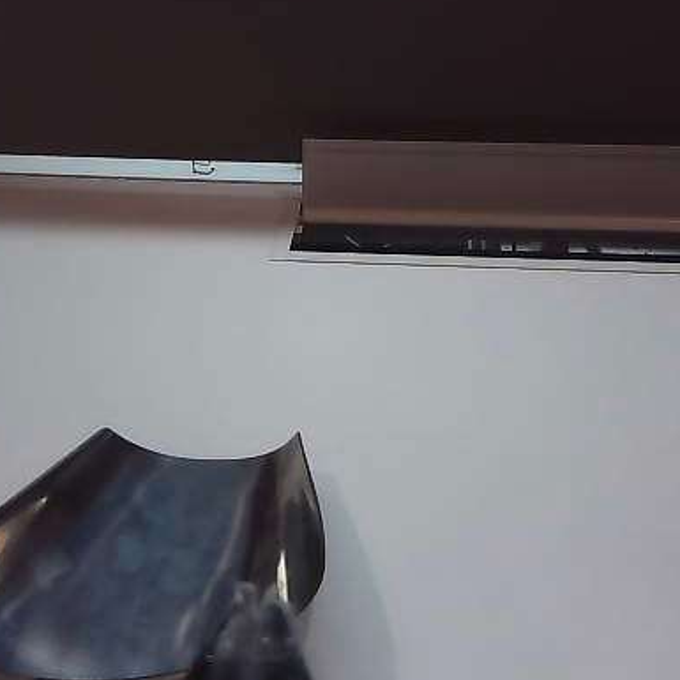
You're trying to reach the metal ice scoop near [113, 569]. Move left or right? Left.
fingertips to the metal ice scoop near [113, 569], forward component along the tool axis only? 13.5 cm.
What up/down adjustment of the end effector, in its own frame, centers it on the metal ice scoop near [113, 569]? 14.9 cm down.
